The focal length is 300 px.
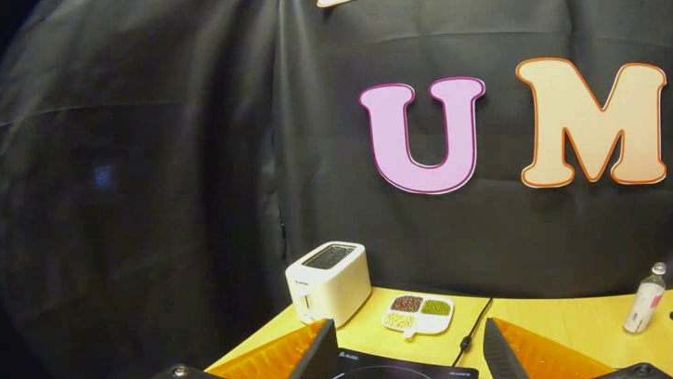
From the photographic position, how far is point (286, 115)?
0.85 metres

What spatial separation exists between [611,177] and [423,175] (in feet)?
1.45

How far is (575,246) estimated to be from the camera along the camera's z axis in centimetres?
50.1

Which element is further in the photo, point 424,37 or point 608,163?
point 424,37

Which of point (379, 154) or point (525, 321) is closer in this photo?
point (525, 321)

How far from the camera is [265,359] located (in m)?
0.11

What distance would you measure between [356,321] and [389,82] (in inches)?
25.74

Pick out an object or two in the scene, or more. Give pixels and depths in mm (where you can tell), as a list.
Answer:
- white toaster (328, 281): 578 mm
- small bottle (645, 300): 291 mm
- power cord (468, 337)

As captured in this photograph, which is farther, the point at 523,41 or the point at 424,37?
the point at 424,37

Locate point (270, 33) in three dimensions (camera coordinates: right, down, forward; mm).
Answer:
(-244, -553, 823)

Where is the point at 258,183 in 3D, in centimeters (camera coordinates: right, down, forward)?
(-23.2, -2.0, 85.8)

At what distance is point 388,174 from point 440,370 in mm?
523

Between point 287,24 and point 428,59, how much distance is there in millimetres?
510

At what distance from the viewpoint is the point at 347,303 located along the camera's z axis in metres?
0.64

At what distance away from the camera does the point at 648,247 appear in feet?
1.27

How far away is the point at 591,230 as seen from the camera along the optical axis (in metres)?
0.47

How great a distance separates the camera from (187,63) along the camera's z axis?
61.1cm

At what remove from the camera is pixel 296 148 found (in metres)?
0.85
